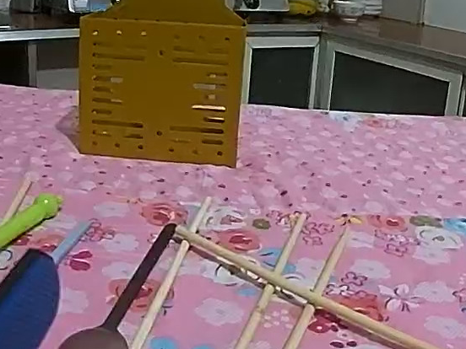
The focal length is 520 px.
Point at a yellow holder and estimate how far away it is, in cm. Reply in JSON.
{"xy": [163, 59], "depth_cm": 45.7}
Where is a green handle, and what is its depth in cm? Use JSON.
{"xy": [46, 207], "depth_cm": 34.2}
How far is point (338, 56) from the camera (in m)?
1.640
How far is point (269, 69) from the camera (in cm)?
160.6
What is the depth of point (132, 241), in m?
0.333
